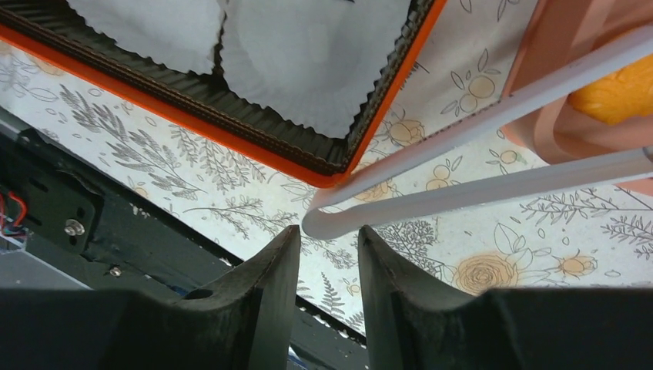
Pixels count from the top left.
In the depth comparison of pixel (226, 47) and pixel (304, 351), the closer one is pixel (226, 47).
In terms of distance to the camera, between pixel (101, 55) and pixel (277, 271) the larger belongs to pixel (101, 55).
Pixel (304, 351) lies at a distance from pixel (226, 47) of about 0.256m.
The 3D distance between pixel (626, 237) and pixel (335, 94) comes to 0.190m.
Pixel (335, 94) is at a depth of 0.178m.
